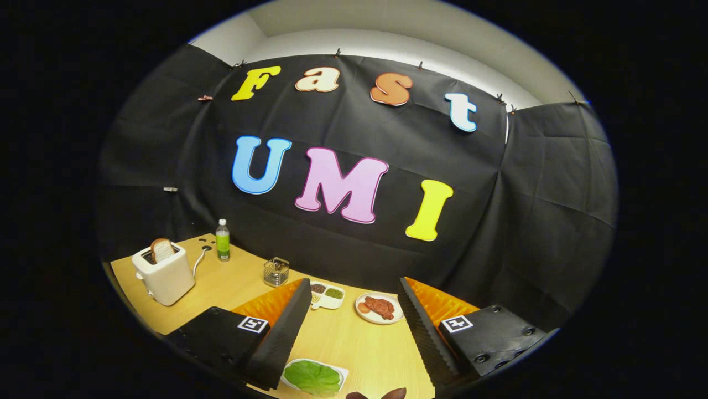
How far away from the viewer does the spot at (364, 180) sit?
74.2 cm.
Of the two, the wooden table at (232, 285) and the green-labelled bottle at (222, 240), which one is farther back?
The green-labelled bottle.
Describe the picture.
A fisheye view shows a gripper over a wooden table with a toaster, a bottle and dishes of food, in front of a black cloth with colourful letters.
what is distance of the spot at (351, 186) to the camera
74.5 cm.
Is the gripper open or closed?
It's open.
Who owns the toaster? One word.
Unknown
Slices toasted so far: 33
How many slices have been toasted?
33 slices have been toasted so far.
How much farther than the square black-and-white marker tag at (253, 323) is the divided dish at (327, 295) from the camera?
53.3 cm.
